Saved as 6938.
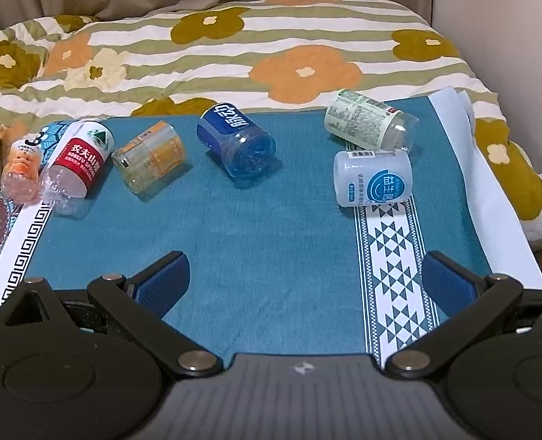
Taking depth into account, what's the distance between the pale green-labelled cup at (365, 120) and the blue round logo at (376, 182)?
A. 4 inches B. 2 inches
A. 4 inches
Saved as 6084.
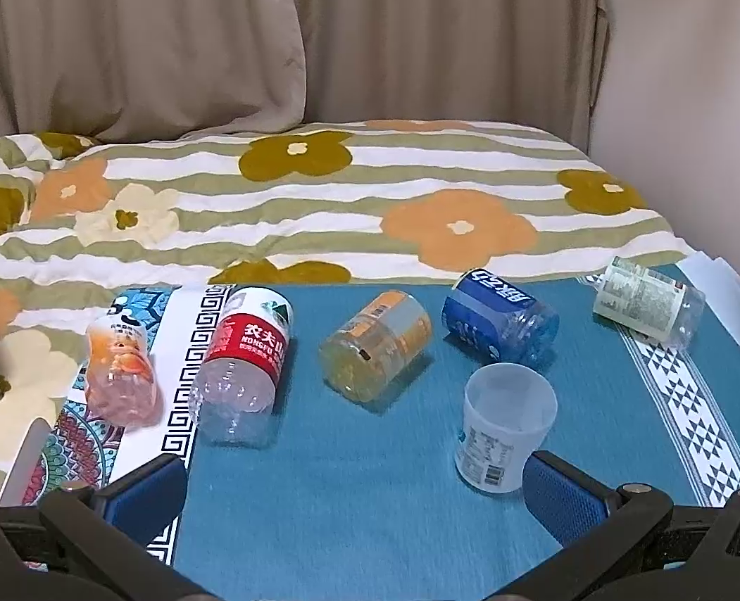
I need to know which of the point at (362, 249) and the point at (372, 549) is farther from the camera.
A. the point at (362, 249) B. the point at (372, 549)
A. the point at (362, 249)
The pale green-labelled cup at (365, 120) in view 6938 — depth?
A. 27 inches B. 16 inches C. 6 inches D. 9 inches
B. 16 inches
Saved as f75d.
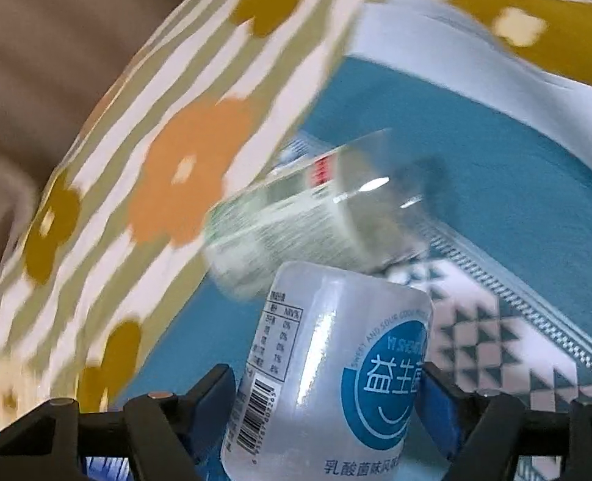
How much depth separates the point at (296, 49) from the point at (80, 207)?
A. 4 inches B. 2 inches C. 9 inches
C. 9 inches
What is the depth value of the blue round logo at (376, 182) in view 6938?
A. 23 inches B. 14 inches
B. 14 inches
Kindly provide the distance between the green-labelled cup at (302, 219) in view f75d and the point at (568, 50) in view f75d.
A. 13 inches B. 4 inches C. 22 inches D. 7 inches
A. 13 inches
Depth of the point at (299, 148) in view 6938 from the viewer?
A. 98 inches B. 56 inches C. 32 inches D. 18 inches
D. 18 inches
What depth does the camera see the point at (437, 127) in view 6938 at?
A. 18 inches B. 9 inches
A. 18 inches
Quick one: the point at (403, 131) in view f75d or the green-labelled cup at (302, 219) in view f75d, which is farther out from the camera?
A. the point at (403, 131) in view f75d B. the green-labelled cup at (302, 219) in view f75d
A. the point at (403, 131) in view f75d
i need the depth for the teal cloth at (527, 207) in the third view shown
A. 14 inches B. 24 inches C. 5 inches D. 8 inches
D. 8 inches
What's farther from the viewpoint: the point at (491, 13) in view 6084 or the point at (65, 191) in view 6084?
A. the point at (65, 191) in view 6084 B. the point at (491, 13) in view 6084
B. the point at (491, 13) in view 6084
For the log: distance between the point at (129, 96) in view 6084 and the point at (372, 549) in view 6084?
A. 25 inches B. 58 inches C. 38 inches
B. 58 inches
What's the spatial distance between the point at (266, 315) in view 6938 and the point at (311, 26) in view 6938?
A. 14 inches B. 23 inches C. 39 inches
C. 39 inches
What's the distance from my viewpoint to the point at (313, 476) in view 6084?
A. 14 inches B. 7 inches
A. 14 inches
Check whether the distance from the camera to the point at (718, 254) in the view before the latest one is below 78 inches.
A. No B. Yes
B. Yes
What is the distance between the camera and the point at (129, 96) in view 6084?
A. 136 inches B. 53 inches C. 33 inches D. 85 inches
B. 53 inches
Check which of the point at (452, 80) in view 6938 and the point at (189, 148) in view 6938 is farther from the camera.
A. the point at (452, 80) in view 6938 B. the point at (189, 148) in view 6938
A. the point at (452, 80) in view 6938
